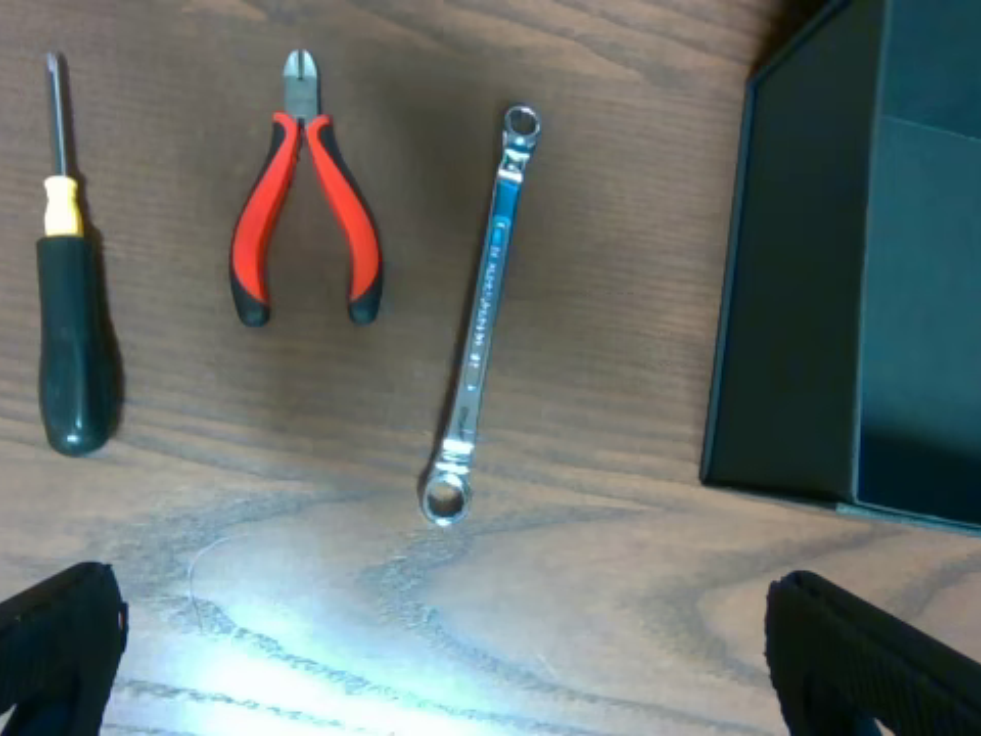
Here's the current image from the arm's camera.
| end effector advance needed to reach the wrench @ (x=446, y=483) | 5.3in |
| end effector to the screwdriver axial | 5.2in |
